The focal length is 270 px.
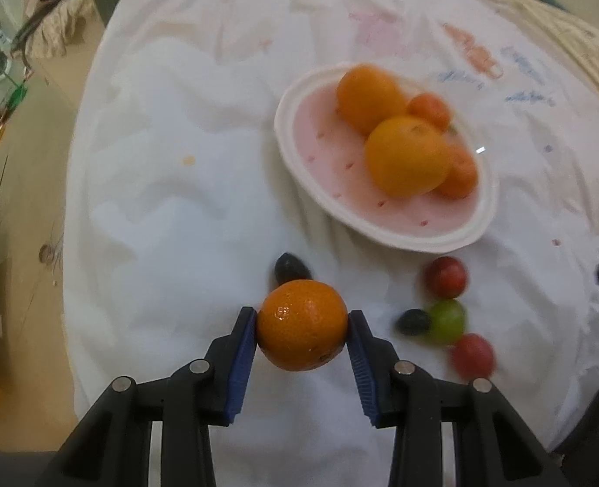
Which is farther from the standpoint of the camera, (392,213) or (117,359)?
(392,213)

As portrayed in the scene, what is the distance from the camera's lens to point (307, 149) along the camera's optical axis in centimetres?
19.7

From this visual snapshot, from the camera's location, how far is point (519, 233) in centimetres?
19.3

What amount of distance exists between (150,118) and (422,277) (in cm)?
25.0

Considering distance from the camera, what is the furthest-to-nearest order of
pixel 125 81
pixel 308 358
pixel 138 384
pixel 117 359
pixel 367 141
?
pixel 125 81, pixel 367 141, pixel 117 359, pixel 308 358, pixel 138 384

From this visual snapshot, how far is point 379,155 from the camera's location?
0.549 feet

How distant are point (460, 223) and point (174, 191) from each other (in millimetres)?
214

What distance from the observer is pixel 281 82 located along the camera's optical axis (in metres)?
0.215

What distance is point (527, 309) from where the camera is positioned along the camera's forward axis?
162mm

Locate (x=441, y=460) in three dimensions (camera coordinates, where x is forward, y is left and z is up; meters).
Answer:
(0.040, -0.032, -0.049)

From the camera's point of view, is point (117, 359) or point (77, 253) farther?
point (77, 253)

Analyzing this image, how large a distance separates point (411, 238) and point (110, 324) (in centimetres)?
21.0

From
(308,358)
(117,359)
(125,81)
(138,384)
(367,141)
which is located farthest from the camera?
(125,81)

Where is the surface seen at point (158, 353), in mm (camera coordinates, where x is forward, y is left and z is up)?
(133, 83, -64)

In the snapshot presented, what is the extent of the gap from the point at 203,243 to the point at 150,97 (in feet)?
0.503

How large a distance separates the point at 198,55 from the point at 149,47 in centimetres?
7.1

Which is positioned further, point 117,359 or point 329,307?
point 117,359

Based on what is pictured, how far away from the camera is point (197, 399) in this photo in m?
0.064

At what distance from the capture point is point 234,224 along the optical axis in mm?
174

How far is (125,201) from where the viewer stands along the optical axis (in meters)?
0.165

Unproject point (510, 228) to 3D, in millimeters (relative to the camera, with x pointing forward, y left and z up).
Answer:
(195, -199, 15)

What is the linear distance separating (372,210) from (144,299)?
0.546 feet

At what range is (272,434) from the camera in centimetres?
12.6
